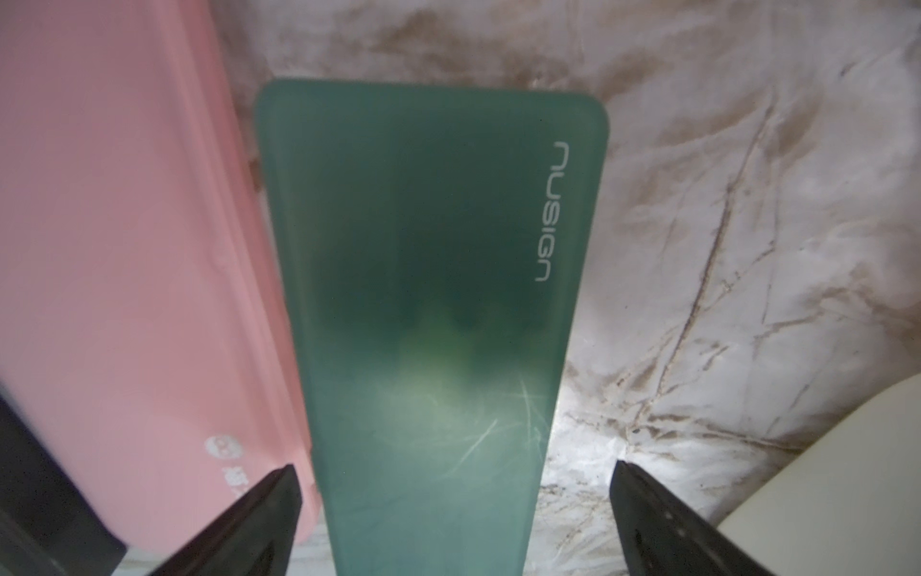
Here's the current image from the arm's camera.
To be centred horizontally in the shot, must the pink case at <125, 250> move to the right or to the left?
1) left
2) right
2
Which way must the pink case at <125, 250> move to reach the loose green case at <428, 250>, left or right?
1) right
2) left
1
